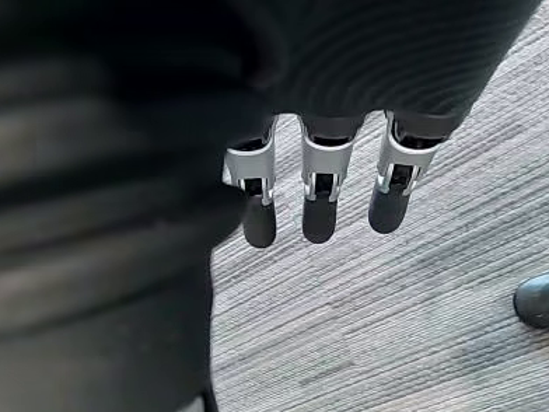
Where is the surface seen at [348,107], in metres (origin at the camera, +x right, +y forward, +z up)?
(0.013, 0.077, 0.017)

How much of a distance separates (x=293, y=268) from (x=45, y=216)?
0.600 meters

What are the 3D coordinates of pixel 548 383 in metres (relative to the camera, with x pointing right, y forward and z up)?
(0.319, 0.457, -0.205)

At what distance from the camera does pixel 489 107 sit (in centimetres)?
54.0

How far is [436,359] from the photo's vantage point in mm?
519

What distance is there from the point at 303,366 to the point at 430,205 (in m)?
0.294

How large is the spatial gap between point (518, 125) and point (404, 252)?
0.207 m

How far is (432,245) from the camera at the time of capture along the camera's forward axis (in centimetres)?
54.4

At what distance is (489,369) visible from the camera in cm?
48.8

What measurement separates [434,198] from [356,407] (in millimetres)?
305

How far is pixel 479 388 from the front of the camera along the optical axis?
0.489m

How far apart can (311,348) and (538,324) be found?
0.971 ft

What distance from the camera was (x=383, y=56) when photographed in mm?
67

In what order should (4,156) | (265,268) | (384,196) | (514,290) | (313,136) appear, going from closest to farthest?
(4,156) → (313,136) → (384,196) → (514,290) → (265,268)

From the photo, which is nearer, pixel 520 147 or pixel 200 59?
pixel 200 59

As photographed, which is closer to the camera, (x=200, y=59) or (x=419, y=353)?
(x=200, y=59)

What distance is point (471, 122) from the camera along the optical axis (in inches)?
21.52

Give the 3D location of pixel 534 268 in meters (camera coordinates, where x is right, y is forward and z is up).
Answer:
(0.310, 0.485, -0.074)

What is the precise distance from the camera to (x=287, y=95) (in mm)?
73

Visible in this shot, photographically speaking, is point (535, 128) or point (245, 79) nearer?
point (245, 79)

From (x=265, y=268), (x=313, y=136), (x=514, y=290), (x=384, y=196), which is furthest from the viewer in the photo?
(x=265, y=268)

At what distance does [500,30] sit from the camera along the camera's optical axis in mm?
66

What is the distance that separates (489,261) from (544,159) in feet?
0.445
